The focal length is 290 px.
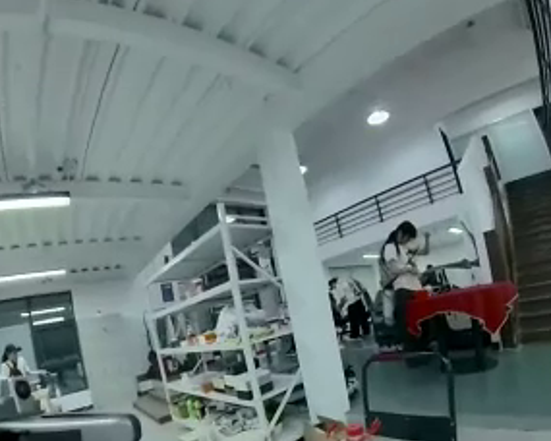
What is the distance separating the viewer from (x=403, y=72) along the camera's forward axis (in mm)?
6522

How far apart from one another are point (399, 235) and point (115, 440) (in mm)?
3212

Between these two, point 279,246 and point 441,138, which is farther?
point 441,138

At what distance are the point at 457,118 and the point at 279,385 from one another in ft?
27.580

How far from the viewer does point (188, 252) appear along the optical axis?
240.7cm

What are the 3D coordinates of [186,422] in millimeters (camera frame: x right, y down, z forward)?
(-1019, 2114, 2576)

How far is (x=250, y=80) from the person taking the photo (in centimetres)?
196.7

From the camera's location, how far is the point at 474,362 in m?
2.173

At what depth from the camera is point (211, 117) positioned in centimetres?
255.6

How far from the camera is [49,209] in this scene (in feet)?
10.112

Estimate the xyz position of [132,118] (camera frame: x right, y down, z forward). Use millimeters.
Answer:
(-1129, -853, 2303)

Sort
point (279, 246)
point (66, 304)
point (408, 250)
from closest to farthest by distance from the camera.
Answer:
point (279, 246) → point (408, 250) → point (66, 304)

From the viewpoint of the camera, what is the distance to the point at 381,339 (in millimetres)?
3690

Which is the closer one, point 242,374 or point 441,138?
point 242,374

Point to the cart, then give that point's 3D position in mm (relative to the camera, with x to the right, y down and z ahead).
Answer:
(414,395), at (1123, 1338, 1867)

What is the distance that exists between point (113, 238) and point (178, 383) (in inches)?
108.67

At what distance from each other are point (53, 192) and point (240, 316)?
1.958 m

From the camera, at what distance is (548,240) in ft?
10.976
